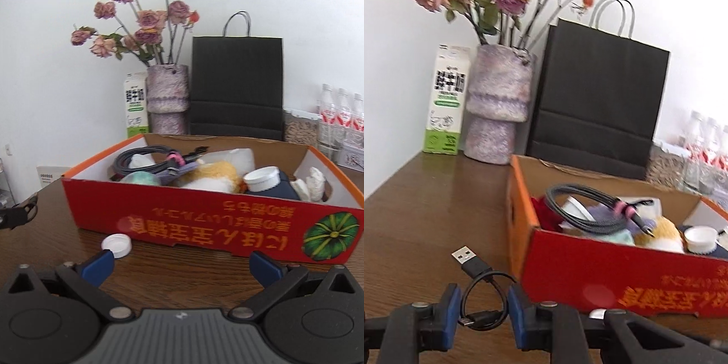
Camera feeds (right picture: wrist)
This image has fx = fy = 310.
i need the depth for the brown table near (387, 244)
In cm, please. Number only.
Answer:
27.5
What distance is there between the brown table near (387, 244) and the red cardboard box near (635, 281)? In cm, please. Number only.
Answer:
23.3
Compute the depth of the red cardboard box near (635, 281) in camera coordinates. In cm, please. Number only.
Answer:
24.0
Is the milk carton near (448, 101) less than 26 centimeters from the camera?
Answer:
No.
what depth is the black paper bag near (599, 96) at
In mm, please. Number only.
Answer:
631
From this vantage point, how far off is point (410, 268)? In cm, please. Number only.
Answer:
24.9
